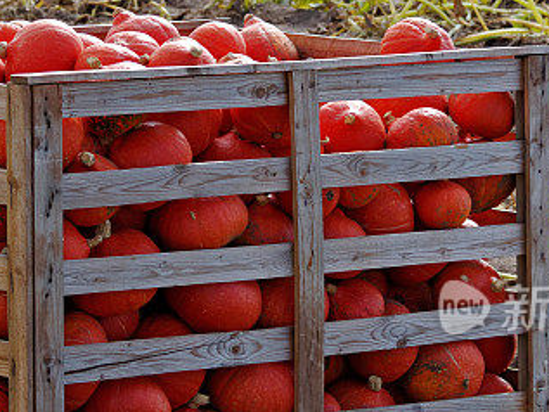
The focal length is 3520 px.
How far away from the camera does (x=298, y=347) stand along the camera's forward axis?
633cm

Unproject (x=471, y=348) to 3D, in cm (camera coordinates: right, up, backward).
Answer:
(38, -27, -676)

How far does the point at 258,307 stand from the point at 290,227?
0.57 feet

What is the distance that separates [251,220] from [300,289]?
0.52ft

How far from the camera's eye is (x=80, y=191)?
5889 mm

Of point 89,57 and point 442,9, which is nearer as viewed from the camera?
point 89,57

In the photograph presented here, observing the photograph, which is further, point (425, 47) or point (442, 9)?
point (442, 9)

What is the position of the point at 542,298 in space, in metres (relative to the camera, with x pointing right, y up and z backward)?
(0.52, -0.18, -6.81)

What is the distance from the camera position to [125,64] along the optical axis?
243 inches

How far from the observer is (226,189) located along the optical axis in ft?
20.1

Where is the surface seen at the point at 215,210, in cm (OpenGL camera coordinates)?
(-10, -1, -615)

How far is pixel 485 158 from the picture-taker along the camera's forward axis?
6.66 meters

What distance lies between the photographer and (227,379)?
6.37m

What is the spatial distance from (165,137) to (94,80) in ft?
0.89

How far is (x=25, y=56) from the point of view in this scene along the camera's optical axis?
632 centimetres

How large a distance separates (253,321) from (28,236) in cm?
64

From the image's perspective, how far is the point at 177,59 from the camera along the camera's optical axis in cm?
629

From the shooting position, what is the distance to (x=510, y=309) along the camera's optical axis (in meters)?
6.77

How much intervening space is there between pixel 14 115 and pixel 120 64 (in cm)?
51

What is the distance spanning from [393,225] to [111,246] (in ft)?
2.28
